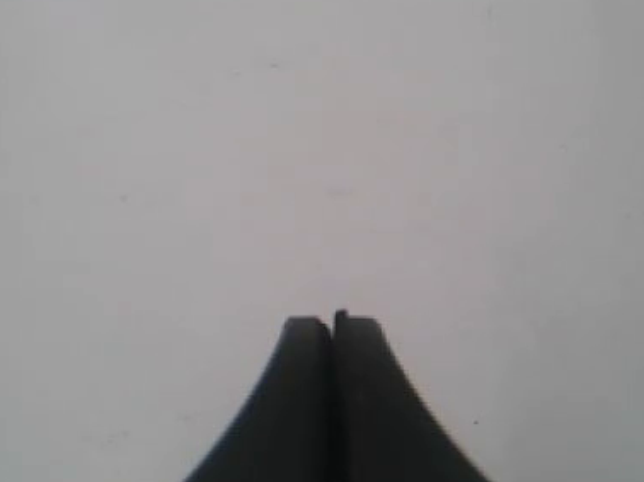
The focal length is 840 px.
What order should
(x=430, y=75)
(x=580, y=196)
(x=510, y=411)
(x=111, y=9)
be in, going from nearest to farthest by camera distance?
(x=510, y=411)
(x=580, y=196)
(x=430, y=75)
(x=111, y=9)

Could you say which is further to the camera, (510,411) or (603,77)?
(603,77)

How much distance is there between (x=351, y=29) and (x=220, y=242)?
0.11 m

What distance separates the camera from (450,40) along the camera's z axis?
309 mm

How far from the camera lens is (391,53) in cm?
30.8

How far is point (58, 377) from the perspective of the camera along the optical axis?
0.24 m

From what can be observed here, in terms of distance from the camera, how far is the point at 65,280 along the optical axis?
26.2 cm

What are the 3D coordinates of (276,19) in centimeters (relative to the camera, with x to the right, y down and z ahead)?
(-1.8, -8.8, 32.7)

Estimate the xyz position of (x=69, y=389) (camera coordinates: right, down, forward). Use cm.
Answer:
(-7.0, 4.1, 24.0)

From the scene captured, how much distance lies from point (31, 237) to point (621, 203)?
186 mm

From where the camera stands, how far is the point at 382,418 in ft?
0.29

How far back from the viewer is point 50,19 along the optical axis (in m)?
0.34

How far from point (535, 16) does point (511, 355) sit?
14.4 centimetres

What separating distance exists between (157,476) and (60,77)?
16.6 cm

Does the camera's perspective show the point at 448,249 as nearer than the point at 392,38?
Yes

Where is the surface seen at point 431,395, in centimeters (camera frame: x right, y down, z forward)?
(2.9, 4.1, 22.7)

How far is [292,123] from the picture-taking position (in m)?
0.29

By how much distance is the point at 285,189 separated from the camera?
0.27 metres

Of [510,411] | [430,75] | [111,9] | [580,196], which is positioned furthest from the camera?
[111,9]

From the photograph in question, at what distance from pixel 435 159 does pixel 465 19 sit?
0.07 metres

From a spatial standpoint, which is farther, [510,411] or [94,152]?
[94,152]

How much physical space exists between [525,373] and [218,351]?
0.276 feet

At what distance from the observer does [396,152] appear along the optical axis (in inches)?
10.98
